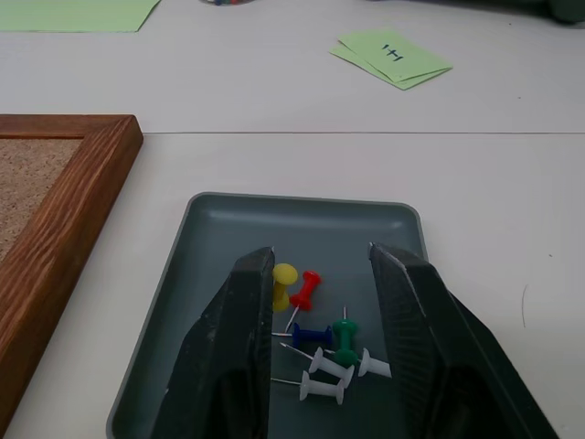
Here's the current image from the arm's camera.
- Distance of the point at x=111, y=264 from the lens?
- Estimated at 13.9 cm.
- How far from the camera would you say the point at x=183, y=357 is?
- The point at x=183, y=357 sits about 6.0 cm away.
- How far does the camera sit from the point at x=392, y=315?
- It's 7.9 cm away.
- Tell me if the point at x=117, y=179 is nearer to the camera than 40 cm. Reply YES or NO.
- YES
